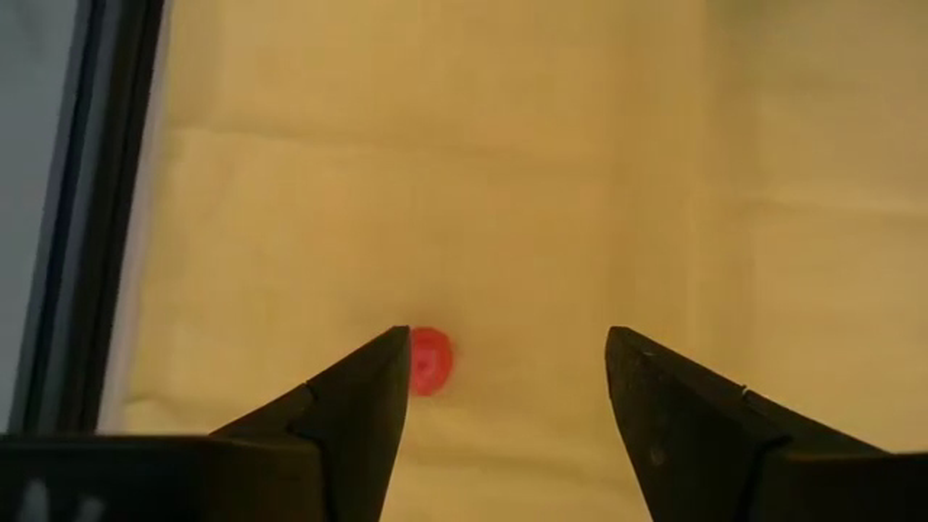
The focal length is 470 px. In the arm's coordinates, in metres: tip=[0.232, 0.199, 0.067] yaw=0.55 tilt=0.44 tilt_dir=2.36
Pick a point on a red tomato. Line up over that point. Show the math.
Red tomato: at (428, 360)
Spot straight below the gripper: (516, 330)
Gap right in the picture ≈ -0.032 m
Gap up in the picture ≈ -0.010 m
Picture right, in the arm's axes = (cos(yaw), sin(yaw)) = (cos(0.55), sin(0.55)) = (0.853, 0.523)
Picture up, in the arm's axes = (-sin(yaw), cos(yaw)) = (-0.523, 0.853)
Move = gap right * picture right + gap up * picture up = -0.032 * (0.853, 0.523) + (-0.010) * (-0.523, 0.853) = (-0.022, -0.025) m
Target = tip + move = (0.232, 0.199) + (-0.022, -0.025) = (0.210, 0.174) m
Distance to move = sqrt((-0.022)^2 + (-0.025)^2) = 0.033 m
Lined up before moving (within 0.02 m)? 0.033 >= 0.02, so no
